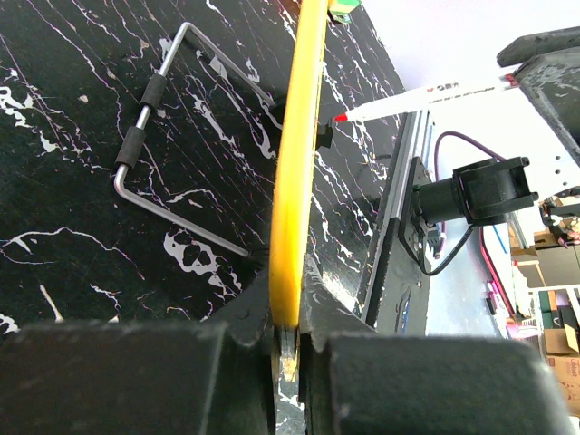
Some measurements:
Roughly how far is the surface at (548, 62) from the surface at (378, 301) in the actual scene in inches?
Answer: 12.1 inches
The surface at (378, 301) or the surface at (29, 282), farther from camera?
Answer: the surface at (378, 301)
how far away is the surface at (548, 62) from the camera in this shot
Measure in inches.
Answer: 5.9 inches
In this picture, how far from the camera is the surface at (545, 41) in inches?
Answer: 6.3 inches
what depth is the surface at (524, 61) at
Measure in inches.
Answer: 6.5 inches
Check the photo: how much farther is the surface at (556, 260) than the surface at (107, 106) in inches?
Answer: 140.4 inches
